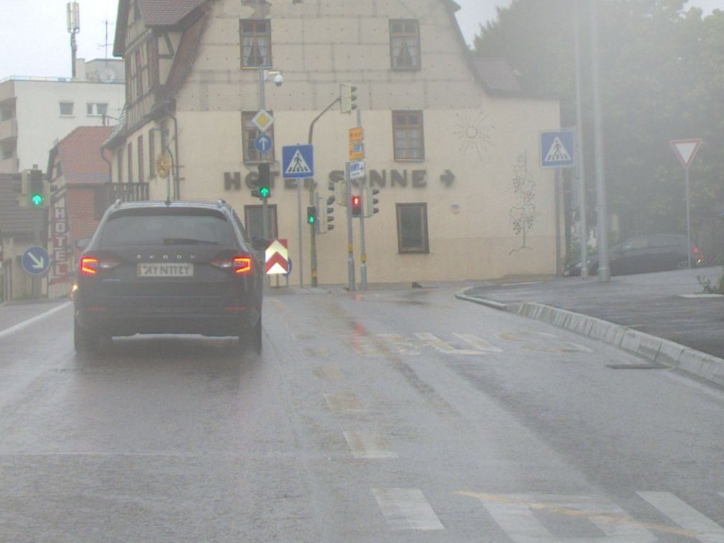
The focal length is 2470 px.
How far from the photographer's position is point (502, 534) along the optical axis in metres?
10.9

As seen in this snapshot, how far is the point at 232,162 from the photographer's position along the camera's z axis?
79.7 m

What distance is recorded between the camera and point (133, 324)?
22.2 m

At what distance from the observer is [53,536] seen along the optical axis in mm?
10683

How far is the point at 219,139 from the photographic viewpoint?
79.7m

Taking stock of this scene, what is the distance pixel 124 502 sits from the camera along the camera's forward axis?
11885 millimetres

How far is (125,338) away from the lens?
22238mm

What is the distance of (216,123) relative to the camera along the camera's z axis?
261 ft
